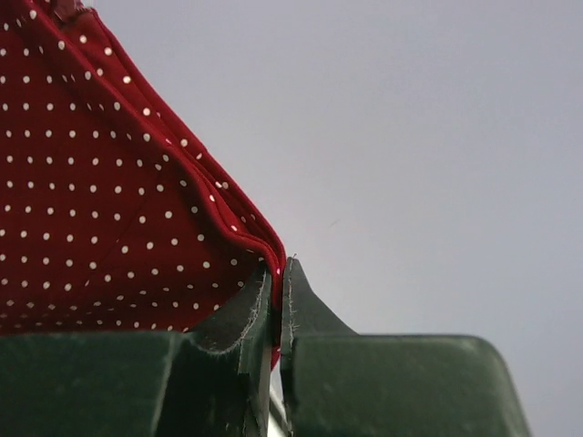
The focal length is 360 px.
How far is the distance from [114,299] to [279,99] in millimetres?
466

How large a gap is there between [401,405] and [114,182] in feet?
0.612

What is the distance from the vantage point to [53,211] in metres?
0.188

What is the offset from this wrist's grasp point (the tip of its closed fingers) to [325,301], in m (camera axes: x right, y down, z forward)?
(0.061, 0.120, 0.473)

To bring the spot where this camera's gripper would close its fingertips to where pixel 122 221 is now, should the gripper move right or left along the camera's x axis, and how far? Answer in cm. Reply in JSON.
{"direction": "left", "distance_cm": 8.2}

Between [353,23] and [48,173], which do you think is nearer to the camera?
[48,173]

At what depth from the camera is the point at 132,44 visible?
2.169 feet

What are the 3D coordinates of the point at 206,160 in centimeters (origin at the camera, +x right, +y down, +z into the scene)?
(-4.3, -3.0, 17.9)

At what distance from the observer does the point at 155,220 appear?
17.9 cm

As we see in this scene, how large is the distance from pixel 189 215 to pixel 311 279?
0.469 meters

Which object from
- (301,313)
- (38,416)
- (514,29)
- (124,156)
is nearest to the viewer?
(38,416)

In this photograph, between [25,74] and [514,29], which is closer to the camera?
[25,74]

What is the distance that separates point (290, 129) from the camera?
1.909 feet

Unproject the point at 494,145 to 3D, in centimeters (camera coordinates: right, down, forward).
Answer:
(28.9, -10.9, 51.4)

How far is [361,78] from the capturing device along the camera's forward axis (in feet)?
1.795

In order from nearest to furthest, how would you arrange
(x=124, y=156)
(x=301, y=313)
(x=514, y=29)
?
(x=301, y=313), (x=124, y=156), (x=514, y=29)

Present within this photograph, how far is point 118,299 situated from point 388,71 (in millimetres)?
499

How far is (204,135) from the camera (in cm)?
64.8

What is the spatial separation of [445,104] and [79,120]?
1.616 feet

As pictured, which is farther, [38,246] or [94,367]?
[38,246]

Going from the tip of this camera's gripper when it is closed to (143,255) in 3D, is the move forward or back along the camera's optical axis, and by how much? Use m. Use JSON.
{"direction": "forward", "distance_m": 0.031}

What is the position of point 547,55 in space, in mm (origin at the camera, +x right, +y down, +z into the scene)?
(348, -227, 488)

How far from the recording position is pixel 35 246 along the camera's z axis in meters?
0.188

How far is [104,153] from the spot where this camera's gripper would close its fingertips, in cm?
11.1

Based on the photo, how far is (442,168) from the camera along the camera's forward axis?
53.1 cm

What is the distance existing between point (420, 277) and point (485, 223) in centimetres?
12.2

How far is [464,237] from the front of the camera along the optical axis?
52.8 centimetres
